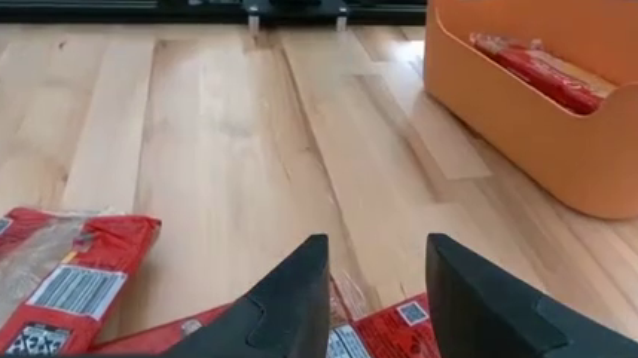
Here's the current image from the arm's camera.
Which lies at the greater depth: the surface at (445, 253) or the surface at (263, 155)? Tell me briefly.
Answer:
Probably the surface at (263, 155).
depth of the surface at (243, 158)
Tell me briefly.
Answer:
It's roughly 14.8 inches from the lens.
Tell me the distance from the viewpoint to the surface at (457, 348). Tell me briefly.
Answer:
3.4 inches.
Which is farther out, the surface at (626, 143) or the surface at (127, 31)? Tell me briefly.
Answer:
The surface at (127, 31) is further away.
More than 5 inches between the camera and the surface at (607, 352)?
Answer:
No
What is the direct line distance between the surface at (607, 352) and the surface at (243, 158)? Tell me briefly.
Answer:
Somewhere around 13.2 inches.
